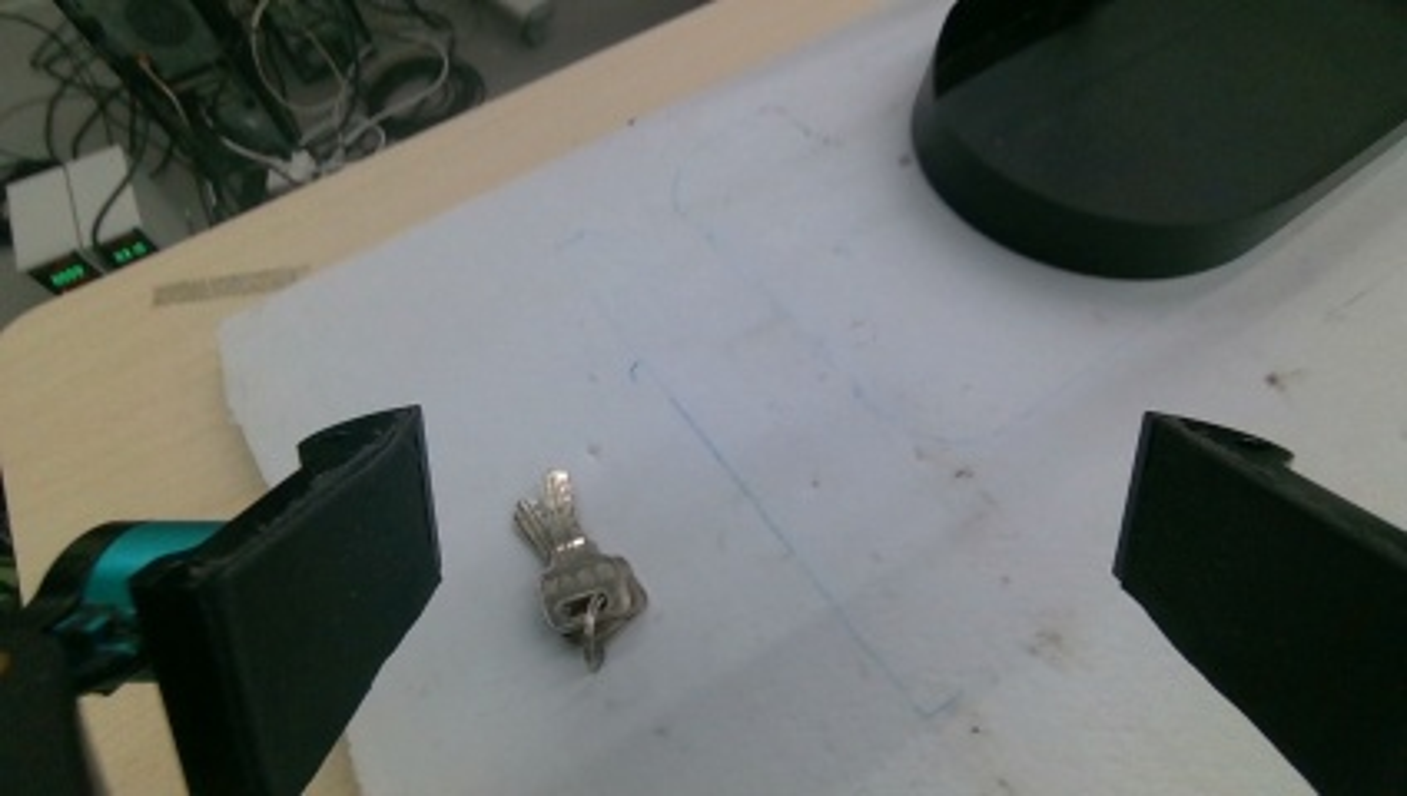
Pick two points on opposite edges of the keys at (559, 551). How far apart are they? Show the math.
Actual span ≈ 5.2 cm
Edge pixels: (525, 500), (616, 635)
Apparent span = sqrt((616 - 525)^2 + (635 - 500)^2) = 163 px
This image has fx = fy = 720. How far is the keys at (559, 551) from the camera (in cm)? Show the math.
Distance from the camera = focal length * actual span / apparent span = 720 * 5.2 / 163 = 23.0 cm
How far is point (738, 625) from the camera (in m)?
0.21
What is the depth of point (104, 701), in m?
0.22
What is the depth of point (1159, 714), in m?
0.19
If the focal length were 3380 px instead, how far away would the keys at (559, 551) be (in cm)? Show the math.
Distance from the camera = focal length * actual span / apparent span = 3380 * 5.2 / 163 = 107.8 cm
